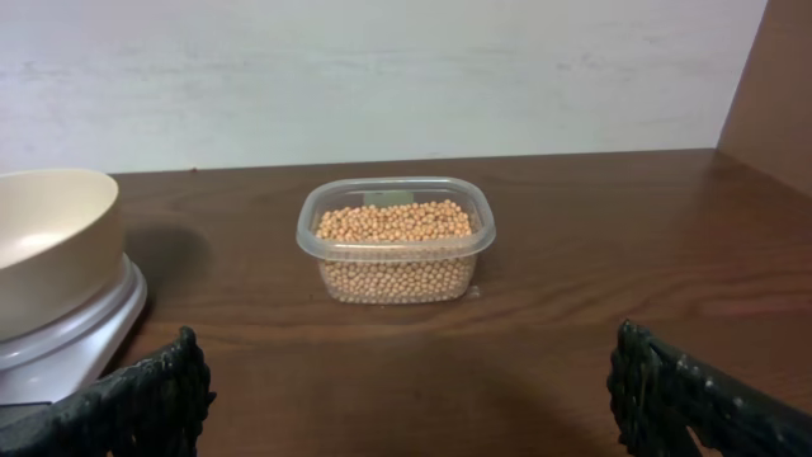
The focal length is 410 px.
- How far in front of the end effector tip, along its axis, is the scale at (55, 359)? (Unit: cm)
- 14.0 centimeters or so.
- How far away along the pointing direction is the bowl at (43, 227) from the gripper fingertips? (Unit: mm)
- The bowl at (43, 227): 244 millimeters.
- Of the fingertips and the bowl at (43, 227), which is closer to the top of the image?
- The bowl at (43, 227) is closer to the top edge than the fingertips.
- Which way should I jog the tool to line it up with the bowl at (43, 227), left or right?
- Left, I think.
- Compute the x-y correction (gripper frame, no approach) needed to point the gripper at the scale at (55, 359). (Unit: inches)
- You'd move 9.3 inches to the left and 5.0 inches down.
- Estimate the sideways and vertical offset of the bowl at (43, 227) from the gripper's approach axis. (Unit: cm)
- To center the bowl at (43, 227) on the tool axis, the gripper moves 31.0 centimeters to the left and 7.5 centimeters down.
